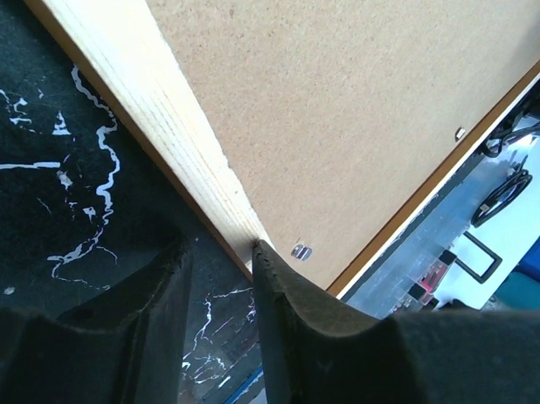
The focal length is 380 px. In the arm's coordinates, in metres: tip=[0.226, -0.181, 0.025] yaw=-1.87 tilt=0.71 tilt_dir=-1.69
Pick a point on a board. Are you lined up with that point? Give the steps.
Board: pixel (299, 92)
Where the gripper would land if lowered straight down: (220, 243)
Gap right in the picture ~ 0.039 m
Gap up in the picture ~ 0.051 m
Picture right, in the arm's axes = (cos(yaw), sin(yaw)) = (cos(-1.87), sin(-1.87)) = (-0.295, -0.956)
Picture up, in the arm's axes = (-sin(yaw), cos(yaw)) = (0.956, -0.295)
Move = gap right * picture right + gap up * picture up = 0.039 * (-0.295, -0.956) + 0.051 * (0.956, -0.295) = (0.037, -0.052) m
New position = tip + move = (0.226, -0.181) + (0.037, -0.052) = (0.263, -0.233) m
Distance to move = sqrt(0.037**2 + (-0.052)**2) = 0.064 m
Lined up (within 0.02 m)? 0.064 >= 0.02, so no
